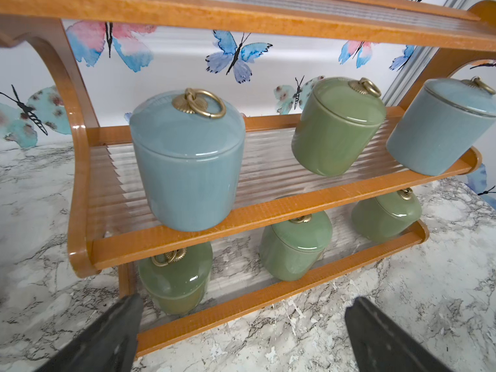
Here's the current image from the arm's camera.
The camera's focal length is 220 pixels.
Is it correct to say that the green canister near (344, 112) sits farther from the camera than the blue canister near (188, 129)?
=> yes
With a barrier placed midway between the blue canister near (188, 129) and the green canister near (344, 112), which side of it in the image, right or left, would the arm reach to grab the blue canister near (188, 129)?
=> left
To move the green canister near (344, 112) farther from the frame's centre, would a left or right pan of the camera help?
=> left
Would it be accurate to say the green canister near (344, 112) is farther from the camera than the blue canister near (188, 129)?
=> yes
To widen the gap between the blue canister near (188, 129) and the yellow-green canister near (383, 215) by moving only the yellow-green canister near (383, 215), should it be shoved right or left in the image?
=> right
